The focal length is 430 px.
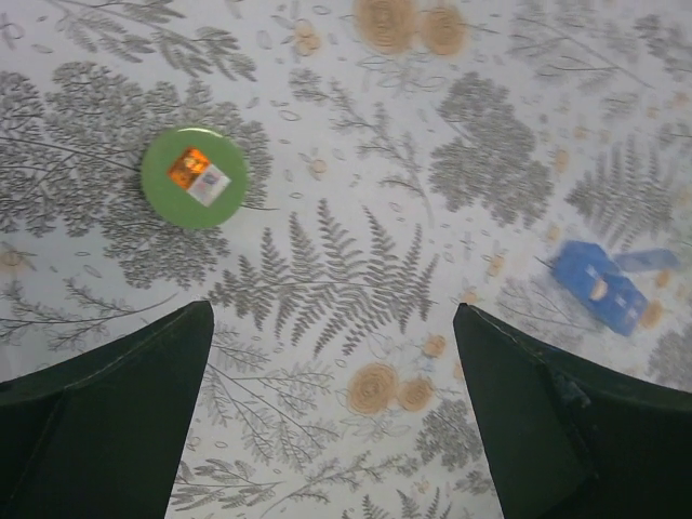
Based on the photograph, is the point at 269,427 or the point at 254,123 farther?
the point at 269,427

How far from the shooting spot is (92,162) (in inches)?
7.73

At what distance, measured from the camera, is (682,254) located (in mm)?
432

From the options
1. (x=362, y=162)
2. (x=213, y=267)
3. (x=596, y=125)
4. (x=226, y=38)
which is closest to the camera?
(x=226, y=38)

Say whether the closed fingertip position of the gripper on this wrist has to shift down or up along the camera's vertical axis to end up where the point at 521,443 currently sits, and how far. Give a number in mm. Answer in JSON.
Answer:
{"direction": "down", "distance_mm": 23}

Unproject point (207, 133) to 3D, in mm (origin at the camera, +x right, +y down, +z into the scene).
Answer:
(-61, -61, 198)

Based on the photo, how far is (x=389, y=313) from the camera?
0.952 feet

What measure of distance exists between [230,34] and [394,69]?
0.096m

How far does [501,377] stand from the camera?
4.26 inches

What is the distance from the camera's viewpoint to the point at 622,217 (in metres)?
0.374

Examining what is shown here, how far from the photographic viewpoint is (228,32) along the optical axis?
0.681 ft

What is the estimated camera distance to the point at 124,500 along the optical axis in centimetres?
9.0

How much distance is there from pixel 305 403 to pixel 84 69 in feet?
0.724

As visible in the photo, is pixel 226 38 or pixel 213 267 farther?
pixel 213 267

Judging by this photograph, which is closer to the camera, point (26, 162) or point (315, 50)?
point (26, 162)

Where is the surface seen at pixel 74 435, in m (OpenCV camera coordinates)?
(-0.045, 0.030, 0.072)

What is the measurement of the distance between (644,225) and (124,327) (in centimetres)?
43.8

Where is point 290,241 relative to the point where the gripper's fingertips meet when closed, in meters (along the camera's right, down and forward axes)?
(-0.026, -0.031, 0.098)

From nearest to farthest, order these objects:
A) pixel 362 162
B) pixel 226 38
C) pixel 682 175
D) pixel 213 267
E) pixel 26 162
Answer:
pixel 26 162
pixel 226 38
pixel 213 267
pixel 362 162
pixel 682 175

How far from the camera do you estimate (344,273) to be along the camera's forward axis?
0.268 meters

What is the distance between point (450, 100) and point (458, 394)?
0.222 m

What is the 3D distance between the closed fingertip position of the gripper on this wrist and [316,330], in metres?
0.123

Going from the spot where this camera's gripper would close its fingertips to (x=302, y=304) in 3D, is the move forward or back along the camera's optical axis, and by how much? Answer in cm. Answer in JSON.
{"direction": "forward", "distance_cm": 11.1}

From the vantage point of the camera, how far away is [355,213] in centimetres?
26.1

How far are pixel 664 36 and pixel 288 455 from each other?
1.432 ft

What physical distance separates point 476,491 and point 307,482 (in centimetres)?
17.7

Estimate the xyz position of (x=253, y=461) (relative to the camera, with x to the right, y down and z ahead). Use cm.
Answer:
(-5.4, 12.8, 27.3)
